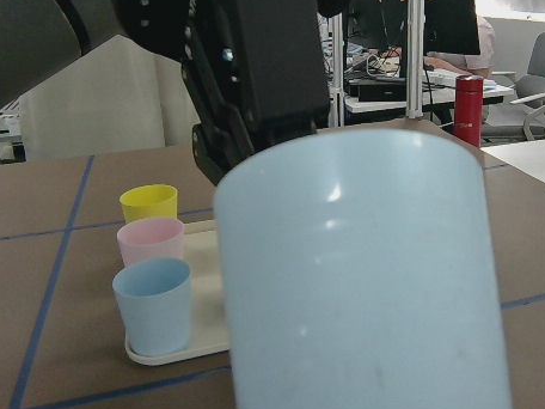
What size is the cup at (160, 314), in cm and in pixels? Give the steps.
True size ~ 9.7 cm
Edge pixels: (147, 261), (170, 353)
Apparent size = sqrt((170 - 147)**2 + (353 - 261)**2) = 95 px
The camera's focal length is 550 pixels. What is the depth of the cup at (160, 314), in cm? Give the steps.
Distance from the camera = focal length * true size / apparent size = 550 * 9.7 / 95 = 56.2 cm
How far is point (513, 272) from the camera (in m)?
0.70
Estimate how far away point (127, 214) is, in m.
0.74
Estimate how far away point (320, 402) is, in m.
0.12
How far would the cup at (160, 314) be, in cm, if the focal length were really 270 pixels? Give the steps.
Distance from the camera = focal length * true size / apparent size = 270 * 9.7 / 95 = 27.6 cm
